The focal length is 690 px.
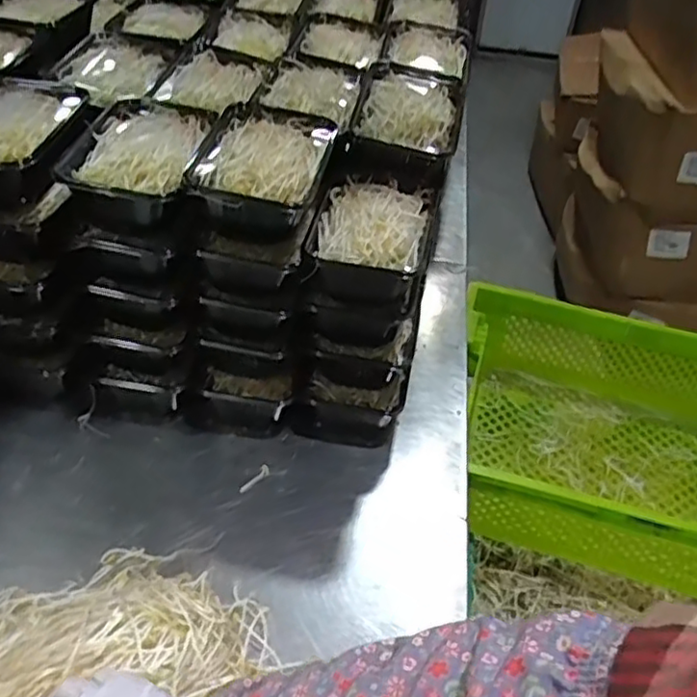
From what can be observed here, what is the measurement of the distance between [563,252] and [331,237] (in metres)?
1.795

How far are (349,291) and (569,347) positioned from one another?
64.6cm

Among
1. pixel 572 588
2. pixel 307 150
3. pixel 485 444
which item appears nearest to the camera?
pixel 307 150

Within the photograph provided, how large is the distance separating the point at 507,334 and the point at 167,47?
0.721m

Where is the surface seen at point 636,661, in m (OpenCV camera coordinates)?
(0.130, 0.142, 0.311)

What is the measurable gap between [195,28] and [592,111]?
1.684 meters

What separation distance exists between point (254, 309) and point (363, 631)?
13.34 inches

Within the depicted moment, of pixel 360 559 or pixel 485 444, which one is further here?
pixel 485 444

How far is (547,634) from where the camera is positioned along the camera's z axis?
360mm

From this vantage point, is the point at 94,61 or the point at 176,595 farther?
the point at 94,61

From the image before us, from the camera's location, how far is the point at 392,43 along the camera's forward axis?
92.5 cm

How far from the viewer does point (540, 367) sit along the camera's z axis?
1256mm

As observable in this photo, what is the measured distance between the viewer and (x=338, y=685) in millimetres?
427

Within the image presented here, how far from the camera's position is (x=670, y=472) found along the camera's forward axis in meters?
1.148

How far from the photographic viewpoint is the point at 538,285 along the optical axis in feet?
8.389

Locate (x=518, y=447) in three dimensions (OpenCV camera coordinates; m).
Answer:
(0.288, 0.167, 1.164)

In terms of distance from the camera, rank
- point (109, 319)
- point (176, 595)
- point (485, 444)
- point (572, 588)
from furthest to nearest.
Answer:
point (485, 444)
point (572, 588)
point (109, 319)
point (176, 595)

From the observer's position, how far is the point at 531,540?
3.289ft

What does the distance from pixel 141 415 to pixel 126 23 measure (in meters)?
0.534

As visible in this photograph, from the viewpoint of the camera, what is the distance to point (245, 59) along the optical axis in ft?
2.817

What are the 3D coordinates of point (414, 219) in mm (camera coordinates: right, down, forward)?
(68, -133, 714)

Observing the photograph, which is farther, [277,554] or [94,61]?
[94,61]

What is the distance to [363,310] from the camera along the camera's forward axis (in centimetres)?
72.4
